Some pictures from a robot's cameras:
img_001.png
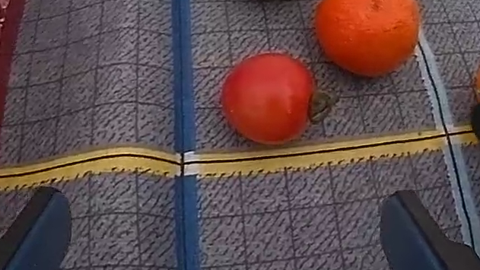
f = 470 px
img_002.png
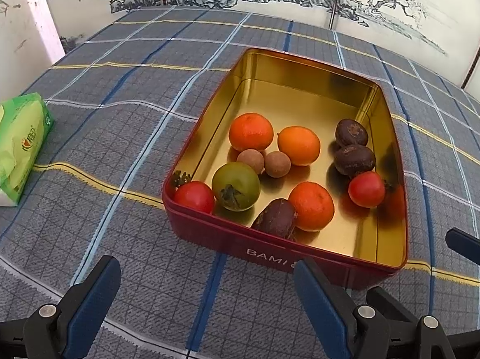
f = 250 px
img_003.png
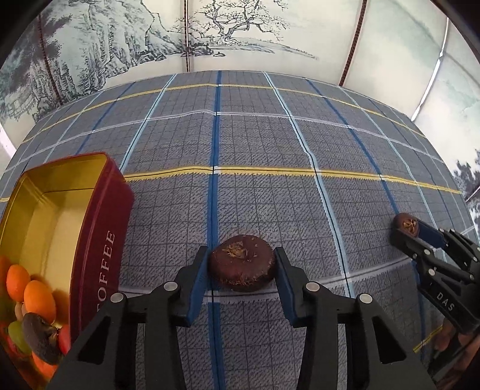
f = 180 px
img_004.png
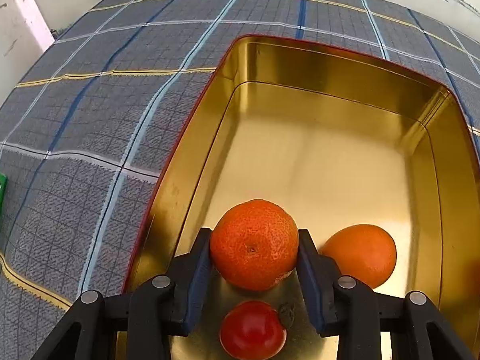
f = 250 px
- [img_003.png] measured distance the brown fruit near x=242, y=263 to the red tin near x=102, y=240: 0.09 m
